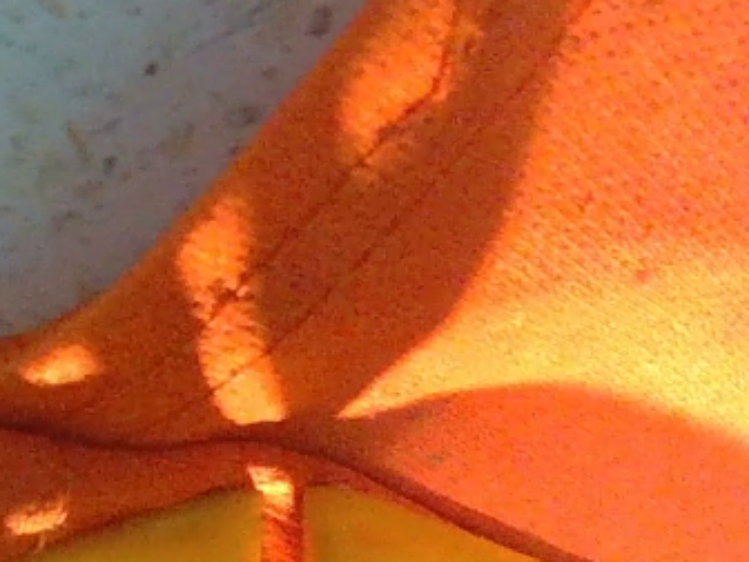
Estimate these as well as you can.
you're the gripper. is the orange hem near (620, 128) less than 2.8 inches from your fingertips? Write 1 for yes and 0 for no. 1
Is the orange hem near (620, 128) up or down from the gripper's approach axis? up
